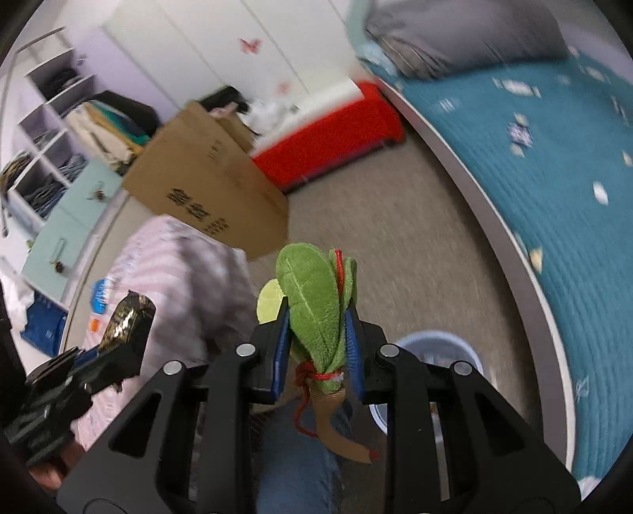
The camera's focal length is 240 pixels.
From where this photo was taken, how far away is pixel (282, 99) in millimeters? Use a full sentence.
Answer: In this image, the depth of pixel (282, 99) is roughly 1311 millimeters.
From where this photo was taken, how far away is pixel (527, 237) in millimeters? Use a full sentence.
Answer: In this image, the depth of pixel (527, 237) is roughly 295 millimeters.
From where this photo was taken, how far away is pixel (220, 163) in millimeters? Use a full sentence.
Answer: In this image, the depth of pixel (220, 163) is roughly 970 millimeters.
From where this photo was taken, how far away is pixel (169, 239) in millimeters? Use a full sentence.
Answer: In this image, the depth of pixel (169, 239) is roughly 274 millimeters.
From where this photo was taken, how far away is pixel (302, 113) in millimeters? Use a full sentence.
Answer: In this image, the depth of pixel (302, 113) is roughly 1180 millimeters.
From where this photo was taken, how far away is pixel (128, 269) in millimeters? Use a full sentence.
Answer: In this image, the depth of pixel (128, 269) is roughly 338 millimeters.
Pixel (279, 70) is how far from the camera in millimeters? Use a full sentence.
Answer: The photo places pixel (279, 70) at a depth of 1165 millimeters.
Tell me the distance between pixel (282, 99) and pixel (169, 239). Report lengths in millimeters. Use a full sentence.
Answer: The direct distance between pixel (282, 99) and pixel (169, 239) works out to 1368 millimeters.
